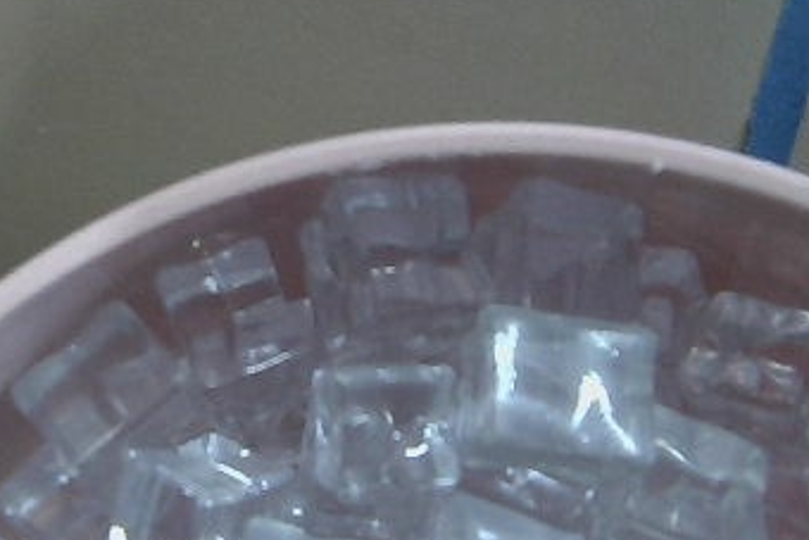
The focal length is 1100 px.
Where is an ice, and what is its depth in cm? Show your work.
Pixel: (557, 388)
Edge pixels: (461, 385), (651, 393)
Span in the image = sqrt((651 - 461)^2 + (393 - 385)^2) = 190 px
True span ≈ 2.6 cm
Depth = focal length * true span / span in the image = 1100 * 2.6 / 190 = 15.1 cm
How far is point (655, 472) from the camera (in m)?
0.173
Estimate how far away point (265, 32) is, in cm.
22.3
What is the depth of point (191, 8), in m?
0.223
